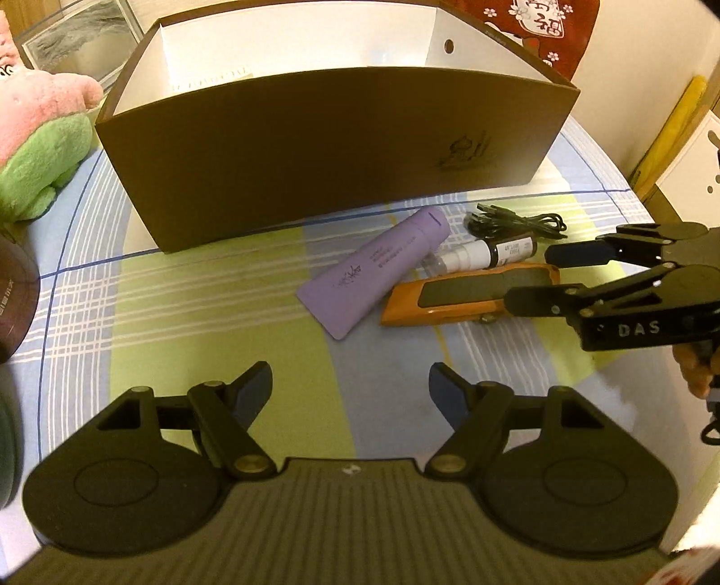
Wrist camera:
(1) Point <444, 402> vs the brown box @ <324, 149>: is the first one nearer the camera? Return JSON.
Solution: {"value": true}
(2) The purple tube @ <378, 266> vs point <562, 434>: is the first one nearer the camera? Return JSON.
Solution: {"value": false}
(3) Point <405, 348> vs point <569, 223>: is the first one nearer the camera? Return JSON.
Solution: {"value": true}
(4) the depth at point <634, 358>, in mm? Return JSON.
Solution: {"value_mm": 206}
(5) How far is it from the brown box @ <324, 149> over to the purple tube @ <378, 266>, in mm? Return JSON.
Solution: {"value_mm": 81}
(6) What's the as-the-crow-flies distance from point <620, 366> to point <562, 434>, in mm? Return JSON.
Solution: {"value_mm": 223}
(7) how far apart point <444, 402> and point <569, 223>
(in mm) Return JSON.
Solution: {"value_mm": 265}
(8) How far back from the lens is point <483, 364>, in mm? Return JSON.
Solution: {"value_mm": 201}
